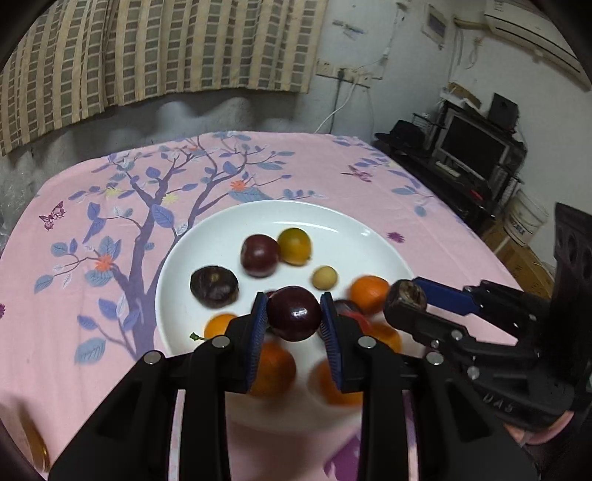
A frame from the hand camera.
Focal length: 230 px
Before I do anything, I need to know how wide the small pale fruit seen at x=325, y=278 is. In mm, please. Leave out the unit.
27
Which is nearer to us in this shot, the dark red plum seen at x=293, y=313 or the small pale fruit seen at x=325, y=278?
dark red plum
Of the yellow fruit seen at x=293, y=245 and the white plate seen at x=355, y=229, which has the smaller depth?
yellow fruit
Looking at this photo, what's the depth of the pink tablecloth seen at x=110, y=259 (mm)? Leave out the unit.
209
